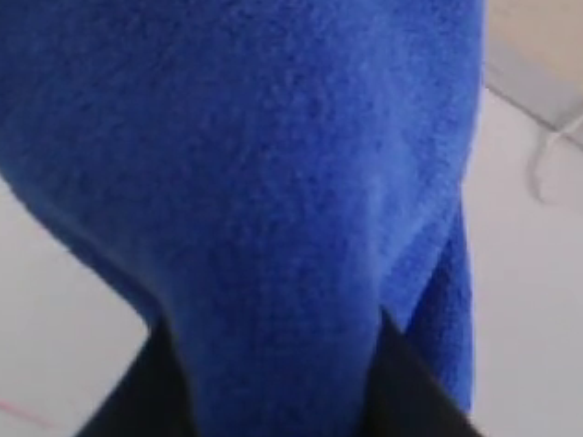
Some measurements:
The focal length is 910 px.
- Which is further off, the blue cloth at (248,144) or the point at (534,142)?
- The point at (534,142).
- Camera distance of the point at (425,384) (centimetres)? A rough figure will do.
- 11 cm.
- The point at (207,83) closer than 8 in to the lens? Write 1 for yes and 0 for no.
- 1
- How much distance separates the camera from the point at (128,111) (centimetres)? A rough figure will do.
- 11 cm.
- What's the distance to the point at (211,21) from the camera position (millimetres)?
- 111 mm.
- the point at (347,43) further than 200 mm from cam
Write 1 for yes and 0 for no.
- 0
